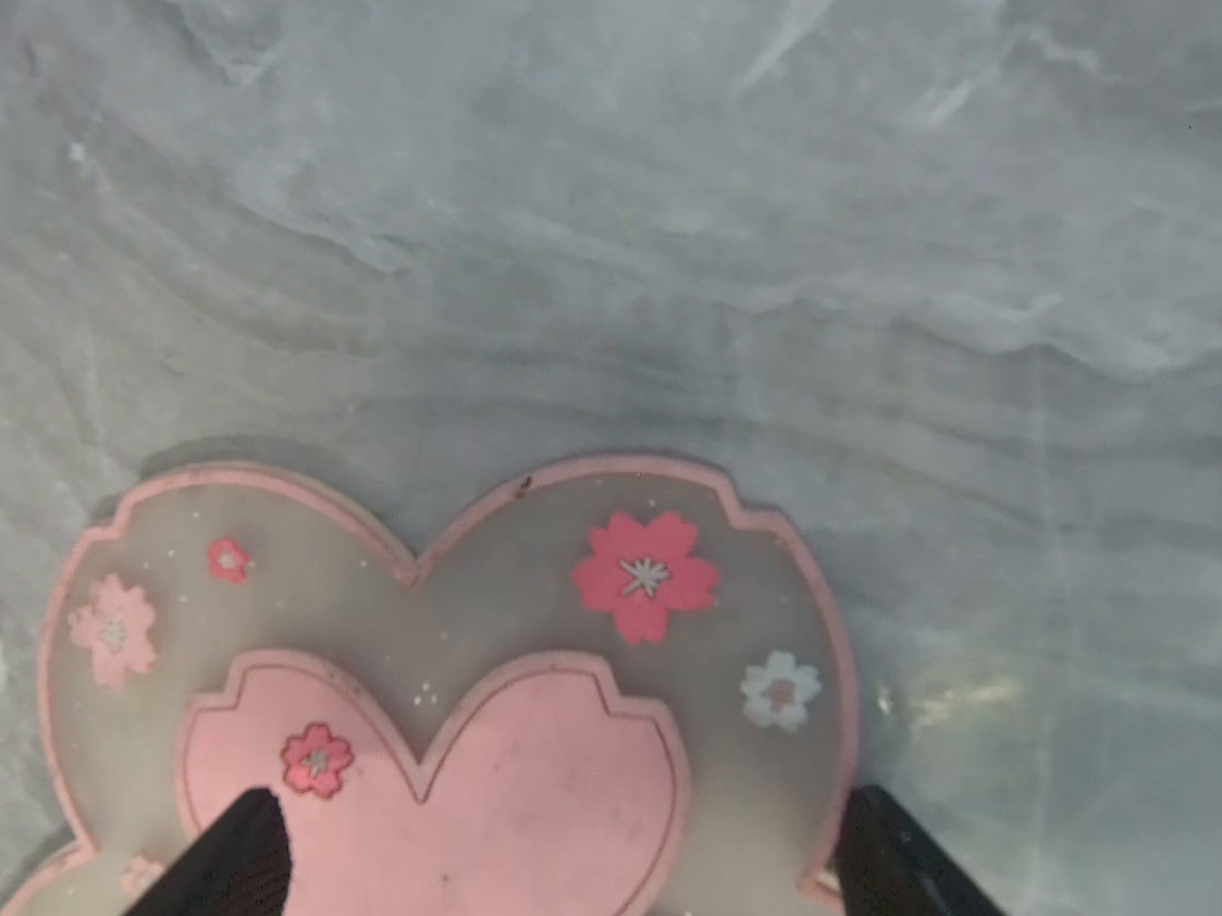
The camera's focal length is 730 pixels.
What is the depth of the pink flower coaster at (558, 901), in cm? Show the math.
True size ~ 12.1 cm
Opposite edges: (50, 768), (851, 768)
Size in pixels = 851 - 50 = 801 px
Distance = focal length * true size / size in pixels = 730 * 12.1 / 801 = 11.0 cm
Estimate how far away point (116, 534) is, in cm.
11.4
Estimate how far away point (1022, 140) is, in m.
0.095
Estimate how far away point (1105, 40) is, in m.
0.093
